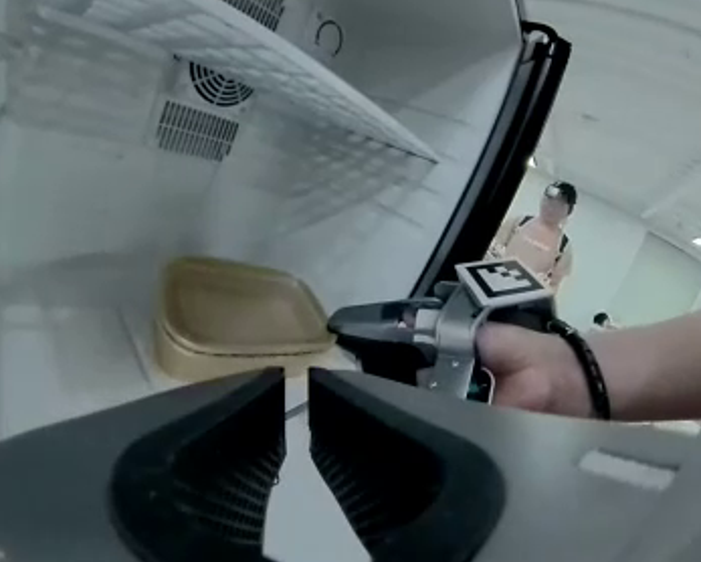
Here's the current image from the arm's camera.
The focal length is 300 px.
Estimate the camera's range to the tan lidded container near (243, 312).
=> 26.1 cm
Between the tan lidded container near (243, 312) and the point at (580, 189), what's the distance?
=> 607.5 cm
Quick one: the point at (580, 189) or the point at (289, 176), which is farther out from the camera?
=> the point at (580, 189)
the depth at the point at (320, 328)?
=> 29.4 cm
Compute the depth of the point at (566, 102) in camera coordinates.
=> 266.6 cm
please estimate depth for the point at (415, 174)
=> 32.8 cm
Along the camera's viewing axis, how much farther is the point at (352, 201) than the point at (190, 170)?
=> 9.6 cm
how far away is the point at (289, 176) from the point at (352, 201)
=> 9.7 cm
